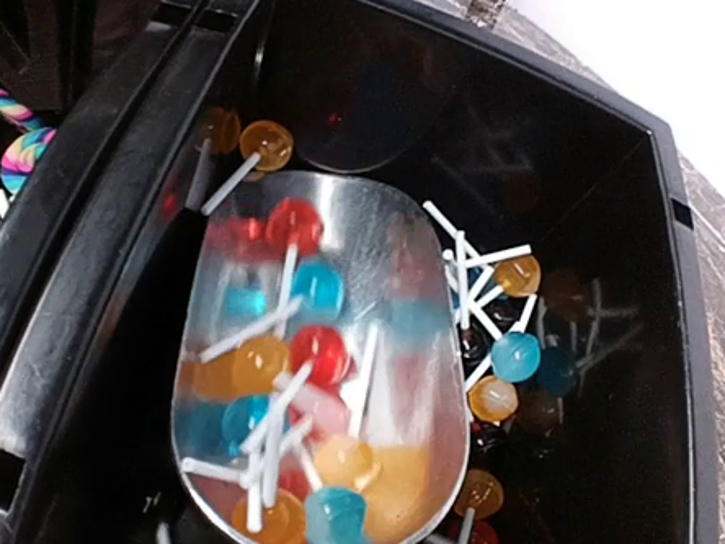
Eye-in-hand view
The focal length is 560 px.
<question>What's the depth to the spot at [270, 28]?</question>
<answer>Maybe 0.128 metres.</answer>
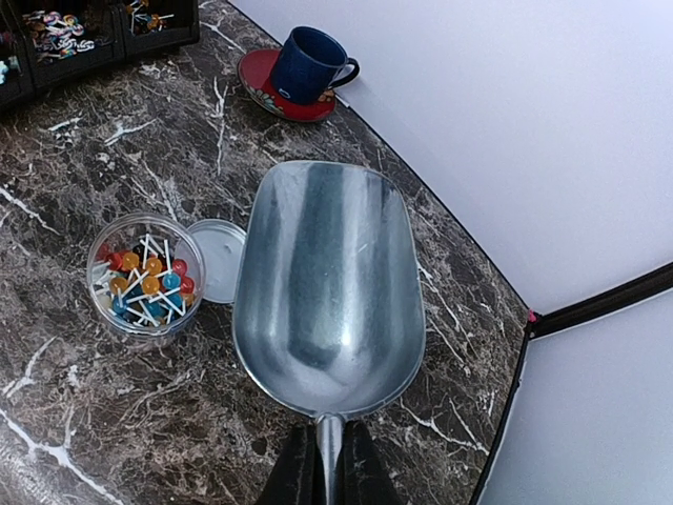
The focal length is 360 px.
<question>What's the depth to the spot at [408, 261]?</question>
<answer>Maybe 0.142 metres.</answer>
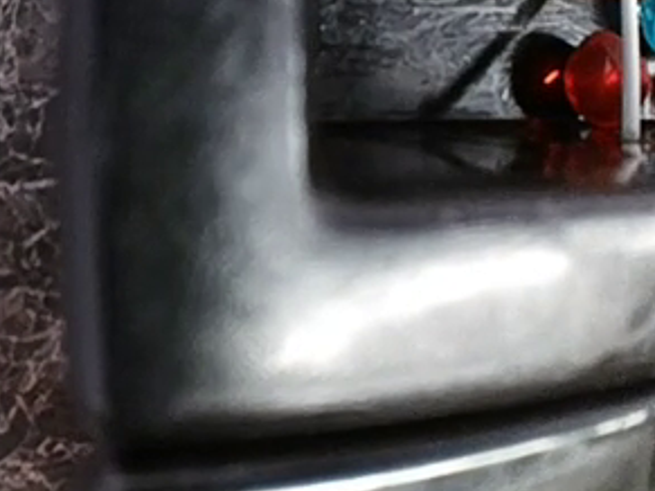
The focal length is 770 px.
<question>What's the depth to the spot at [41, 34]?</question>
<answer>Maybe 0.139 metres.</answer>
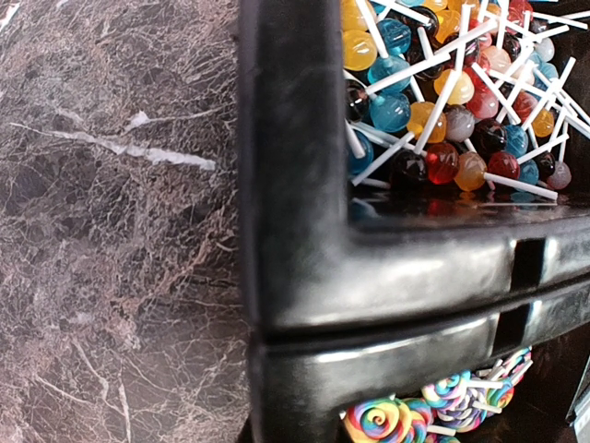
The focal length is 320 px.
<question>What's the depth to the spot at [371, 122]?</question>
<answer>Maybe 0.099 metres.</answer>
